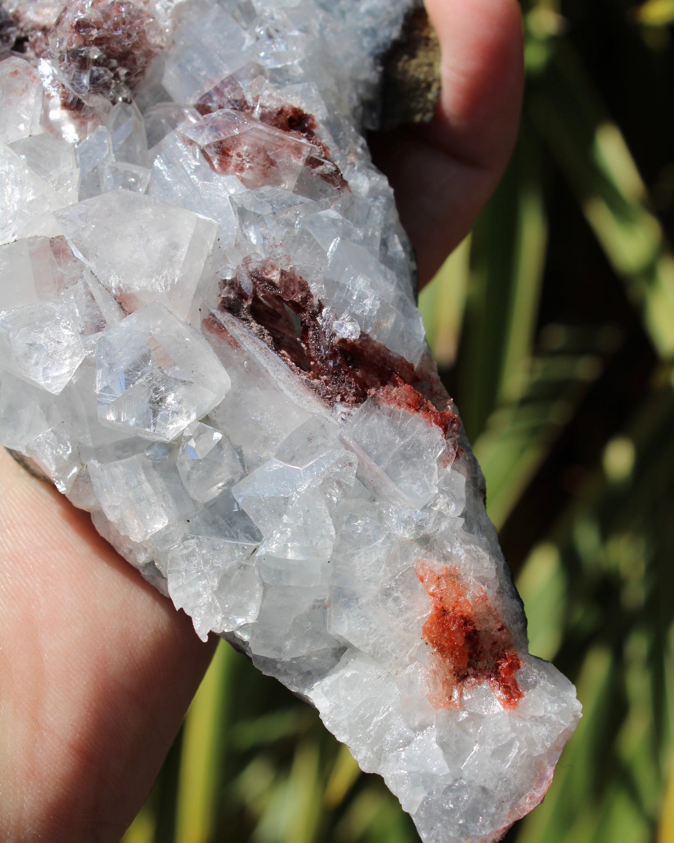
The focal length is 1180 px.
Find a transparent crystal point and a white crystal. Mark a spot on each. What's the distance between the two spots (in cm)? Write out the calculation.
Transparent crystal point: at (155, 375), depth ≈ 21.7 cm
White crystal: at (140, 247), depth ≈ 22.6 cm
Offset in the image plane ≈ 2.5 cm
Depth offset = 22.6 − 21.7 = 0.9 cm
Total distance = √(offset in the image plane² + depth offset²) = √(2.5² + 0.9²) = 2.7 cm
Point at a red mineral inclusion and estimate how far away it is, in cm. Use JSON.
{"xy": [320, 347], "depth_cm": 23.4}
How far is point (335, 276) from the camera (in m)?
0.232
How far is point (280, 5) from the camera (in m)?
0.272
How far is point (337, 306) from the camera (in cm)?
23.3
